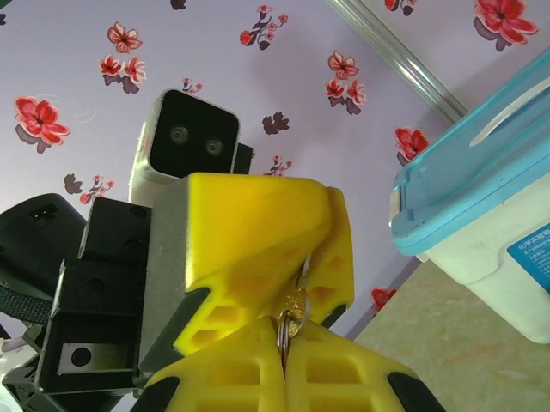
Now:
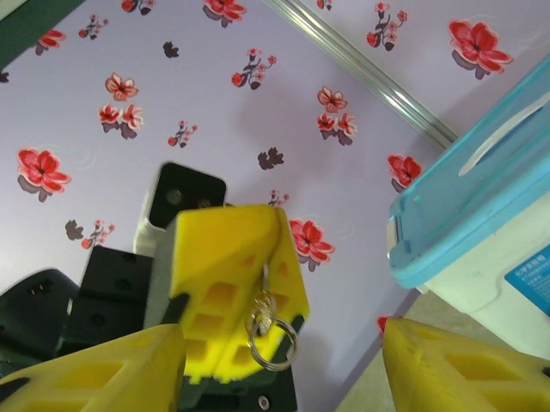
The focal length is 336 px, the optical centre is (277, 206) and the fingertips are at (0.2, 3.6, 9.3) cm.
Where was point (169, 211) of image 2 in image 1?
[173, 152]
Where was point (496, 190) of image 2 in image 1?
[509, 160]
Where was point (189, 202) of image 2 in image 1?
[196, 142]
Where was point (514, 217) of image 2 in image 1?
[525, 187]
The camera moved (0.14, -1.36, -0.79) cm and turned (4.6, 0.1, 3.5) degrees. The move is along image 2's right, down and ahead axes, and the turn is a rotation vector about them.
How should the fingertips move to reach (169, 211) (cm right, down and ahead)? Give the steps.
Match in image 1: (173, 152)
Lens distortion: small
Without the rotation = (173, 152) rotated by (-4.6, -0.1, -3.5) degrees = (171, 186)
Disparity in y = 186 − 211 = -25 px
Pixels from centre = 186 − 206 = -20 px
Depth = (focal length × move down − pixels from centre × move ahead) ÷ disparity = (336 × (-1.36) − (-20) × (-0.79)) ÷ (-25) = (-456.96 − 15.8) ÷ (-25) = -472.76 ÷ (-25) = 18.9 cm
Right of the camera = (x − centre x) × depth ÷ focal length = (169 − 277) × 18.9 ÷ 336 = -6.1 cm
Down from the camera = (y − centre y) × depth ÷ focal length = (211 − 206) × 18.9 ÷ 336 = 0.3 cm
From the fingertips = (right, down, depth) − fingertips = (-6.1, 0.3, 18.9) − (0.2, 3.6, 9.3) = (-6.3, -3.3, 9.6) cm
Would the fingertips close on that exact spot? no
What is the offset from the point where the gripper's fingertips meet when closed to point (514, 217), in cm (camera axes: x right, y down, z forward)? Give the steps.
Match in image 1: (525, 187)
Lens distortion: small
Without the rotation = (525, 187) rotated by (-4.6, -0.1, -3.5) degrees = (523, 199)
Disparity in y = 199 − 217 = -18 px
Pixels from centre = 199 − 206 = -7 px
Depth = (focal length × move down − pixels from centre × move ahead) ÷ disparity = (336 × (-1.36) − (-7) × (-0.79)) ÷ (-18) = (-456.96 − 5.53) ÷ (-18) = -462.49 ÷ (-18) = 25.7 cm
Right of the camera ≈ 18.4 cm
Down from the camera ≈ 0.9 cm
From the fingertips = (right, down, depth) − fingertips = (18.4, 0.9, 25.7) − (0.2, 3.6, 9.3) = (18.2, -2.7, 16.4) cm
Would the fingertips close on that exact spot? no
